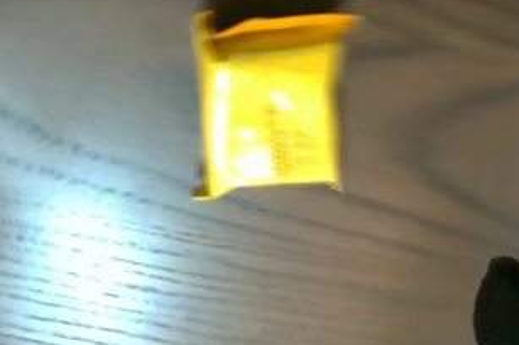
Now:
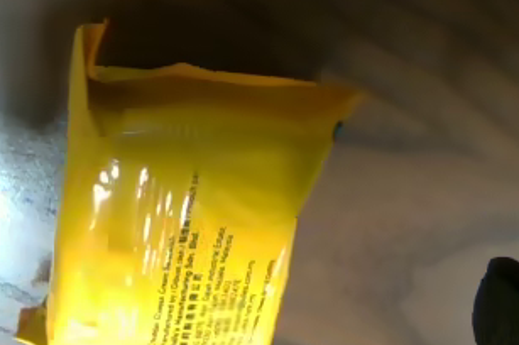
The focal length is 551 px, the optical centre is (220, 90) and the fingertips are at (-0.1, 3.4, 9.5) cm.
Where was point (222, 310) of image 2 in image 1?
[300, 150]
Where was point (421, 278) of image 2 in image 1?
[434, 137]
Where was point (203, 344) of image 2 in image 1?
[296, 173]
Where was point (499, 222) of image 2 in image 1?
[478, 89]
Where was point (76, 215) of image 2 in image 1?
[212, 110]
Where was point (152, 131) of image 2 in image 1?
[242, 58]
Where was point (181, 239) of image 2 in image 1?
[270, 111]
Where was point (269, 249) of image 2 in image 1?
[317, 110]
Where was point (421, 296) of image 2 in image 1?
[438, 150]
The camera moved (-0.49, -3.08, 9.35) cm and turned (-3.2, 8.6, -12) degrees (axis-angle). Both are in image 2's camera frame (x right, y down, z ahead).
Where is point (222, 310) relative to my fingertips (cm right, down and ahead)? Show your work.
Match in image 1: (300, 150)
Lens distortion: small
With the camera's turn undone = (300, 150) rotated by (3.2, -8.6, 12) degrees = (206, 125)
Parallax in y = 125 − 310 = -185 px
Pixels from centre = 125 − 90 = 35 px
Depth = (focal length × move down − pixels from centre × move ahead) / parallax = (551 × (-3.08) − 35 × 9.35) / (-185) = (-1697.08 − 327.25) / (-185) = -2024.33 / (-185) = 10.9 cm
Right of the camera = (x − centre x) × depth / focal length = (222 − 220) × 10.9 / 551 = 0.0 cm
Down from the camera = (y − centre y) × depth / focal length = (310 − 90) × 10.9 / 551 = 4.4 cm
Offset = (right, down, depth) − fingertips = (0.0, 4.4, 10.9) − (-0.1, 3.4, 9.5) = (0.1, 1.0, 1.4) cm
If I closed now, would that point be between the fingertips? maybe
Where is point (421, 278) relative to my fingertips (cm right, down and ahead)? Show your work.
Match in image 1: (434, 137)
Lens distortion: small
With the camera's turn undone = (434, 137) rotated by (3.2, -8.6, 12) degrees = (333, 138)
Parallax in y = 138 − 278 = -140 px
Pixels from centre = 138 − 90 = 48 px
Depth = (focal length × move down − pixels from centre × move ahead) / parallax = (551 × (-3.08) − 48 × 9.35) / (-140) = (-1697.08 − 448.8) / (-140) = -2145.88 / (-140) = 15.3 cm
Right of the camera = (x − centre x) × depth / focal length = (421 − 220) × 15.3 / 551 = 5.6 cm
Down from the camera = (y − centre y) × depth / focal length = (278 − 90) × 15.3 / 551 = 5.2 cm
Offset = (right, down, depth) − fingertips = (5.6, 5.2, 15.3) − (-0.1, 3.4, 9.5) = (5.7, 1.8, 5.8) cm
If I closed now, would that point be between the fingertips? no
